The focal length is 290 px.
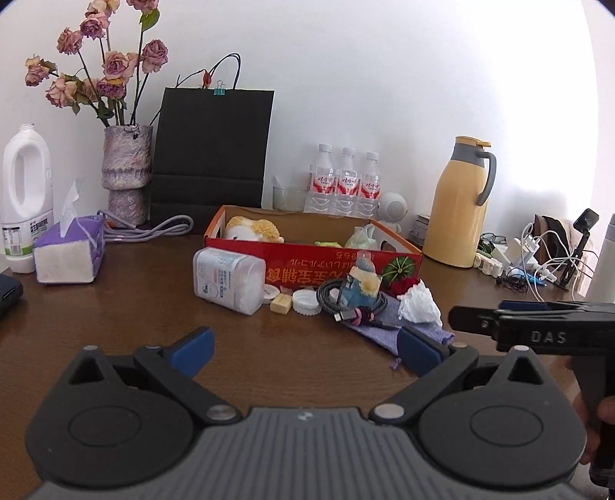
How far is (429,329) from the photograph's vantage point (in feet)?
1.072

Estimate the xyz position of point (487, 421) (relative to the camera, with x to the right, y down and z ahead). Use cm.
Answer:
(4.1, 3.7, 4.8)

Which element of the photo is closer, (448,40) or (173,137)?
(173,137)

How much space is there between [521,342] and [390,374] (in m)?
0.154

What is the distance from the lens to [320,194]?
27.08 inches

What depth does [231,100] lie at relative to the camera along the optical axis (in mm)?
533

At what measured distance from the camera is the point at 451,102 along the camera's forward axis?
70.4cm

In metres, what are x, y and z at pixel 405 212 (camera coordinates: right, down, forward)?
(0.266, -0.123, 0.733)

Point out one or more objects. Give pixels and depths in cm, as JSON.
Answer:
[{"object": "tissue pack", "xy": [69, 249], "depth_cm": 29.5}, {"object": "yellow thermos jug", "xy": [461, 204], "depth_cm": 58.8}, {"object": "black paper bag", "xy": [211, 154], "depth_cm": 56.2}, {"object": "red cardboard box", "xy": [308, 265], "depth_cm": 40.1}, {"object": "purple cloth pouch", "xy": [382, 338], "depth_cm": 31.2}, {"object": "yellow plush toy", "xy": [254, 230], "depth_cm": 51.7}]

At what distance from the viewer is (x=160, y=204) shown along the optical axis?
1.882 feet

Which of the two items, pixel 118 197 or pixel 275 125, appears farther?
pixel 275 125

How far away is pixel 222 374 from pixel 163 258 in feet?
0.964

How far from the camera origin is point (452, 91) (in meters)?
0.691

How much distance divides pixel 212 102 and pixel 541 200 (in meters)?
1.250

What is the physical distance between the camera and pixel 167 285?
370mm

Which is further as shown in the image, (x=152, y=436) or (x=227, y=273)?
(x=227, y=273)

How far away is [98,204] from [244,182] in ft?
1.432

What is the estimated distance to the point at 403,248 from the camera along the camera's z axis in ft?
1.622
